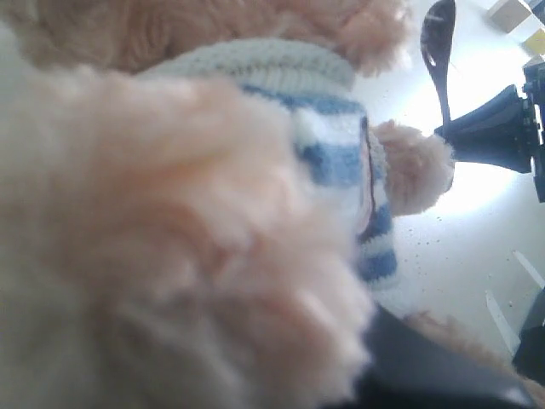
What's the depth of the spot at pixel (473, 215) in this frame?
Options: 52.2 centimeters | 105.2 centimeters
52.2 centimeters

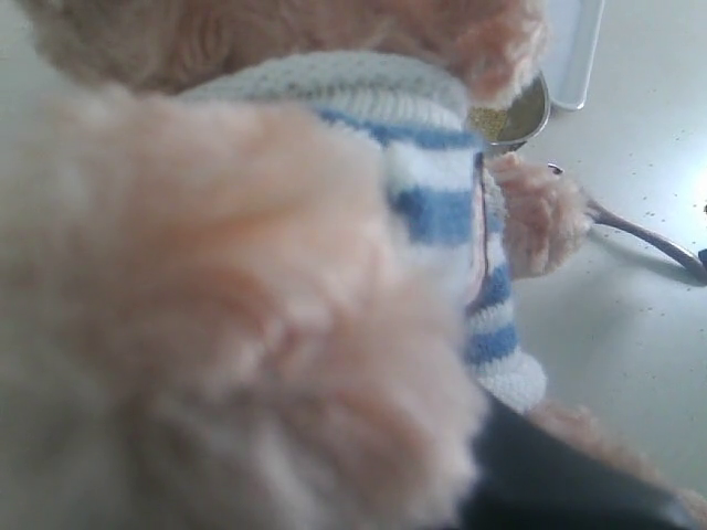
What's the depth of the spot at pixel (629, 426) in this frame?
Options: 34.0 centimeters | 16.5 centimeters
34.0 centimeters

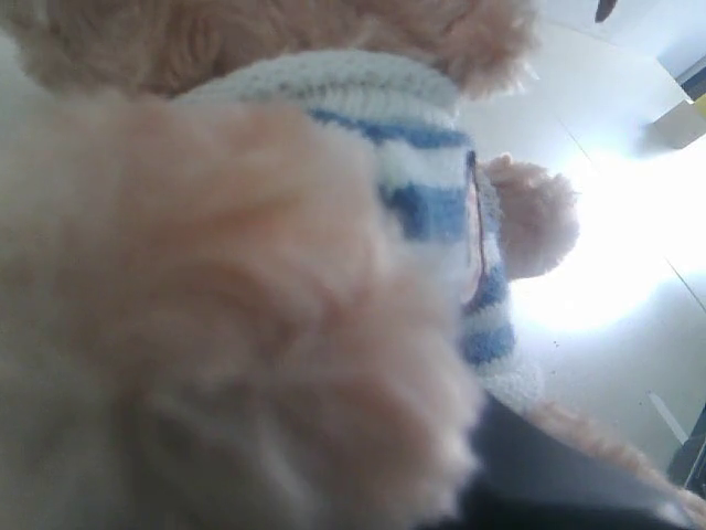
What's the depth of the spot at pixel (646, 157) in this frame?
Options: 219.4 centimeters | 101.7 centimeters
101.7 centimeters

